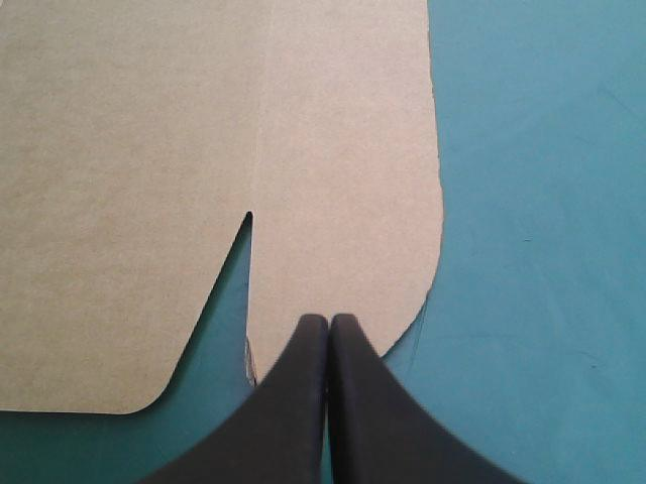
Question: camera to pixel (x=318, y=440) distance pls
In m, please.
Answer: ~0.071 m

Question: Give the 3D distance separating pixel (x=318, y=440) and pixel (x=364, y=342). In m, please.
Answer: ~0.034 m

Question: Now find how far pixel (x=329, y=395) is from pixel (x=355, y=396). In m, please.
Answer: ~0.020 m

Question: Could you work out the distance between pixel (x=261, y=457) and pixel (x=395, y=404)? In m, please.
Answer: ~0.025 m

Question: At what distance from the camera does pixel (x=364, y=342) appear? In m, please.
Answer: ~0.102 m

